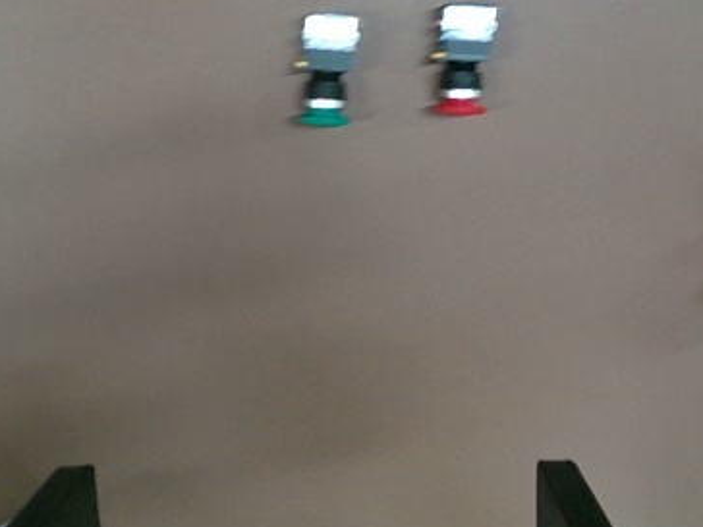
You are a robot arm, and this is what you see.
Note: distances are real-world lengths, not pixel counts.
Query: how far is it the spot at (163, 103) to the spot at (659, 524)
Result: It comes to 55.8 cm.
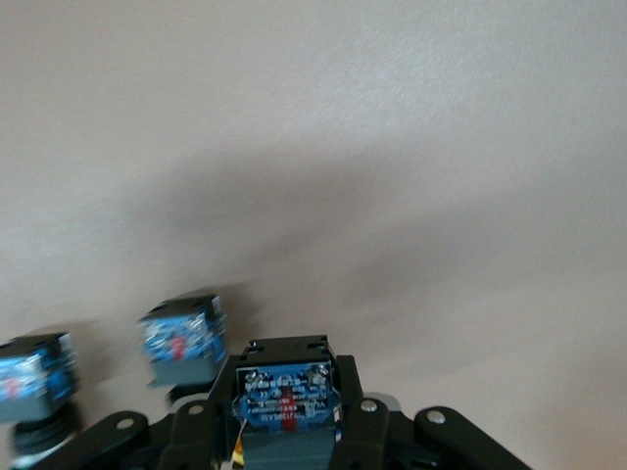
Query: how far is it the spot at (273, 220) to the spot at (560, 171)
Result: It comes to 15.3 cm.
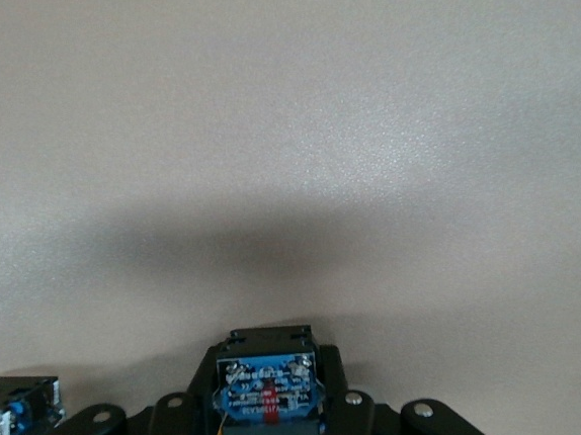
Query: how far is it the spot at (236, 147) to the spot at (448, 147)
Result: It comes to 8.0 cm.
